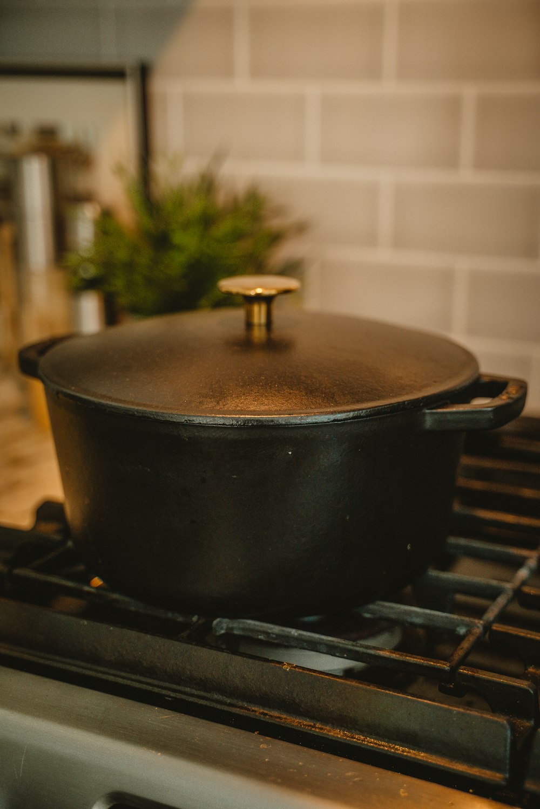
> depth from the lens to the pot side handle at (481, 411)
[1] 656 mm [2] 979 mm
[1]
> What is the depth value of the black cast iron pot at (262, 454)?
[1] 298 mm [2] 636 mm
[2]
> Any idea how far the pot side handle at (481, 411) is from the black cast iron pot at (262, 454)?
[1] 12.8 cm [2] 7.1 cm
[1]
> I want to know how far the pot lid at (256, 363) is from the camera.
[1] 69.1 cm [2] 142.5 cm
[1]
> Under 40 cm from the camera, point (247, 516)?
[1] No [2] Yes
[1]
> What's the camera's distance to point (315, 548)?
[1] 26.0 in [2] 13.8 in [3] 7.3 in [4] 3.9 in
[1]
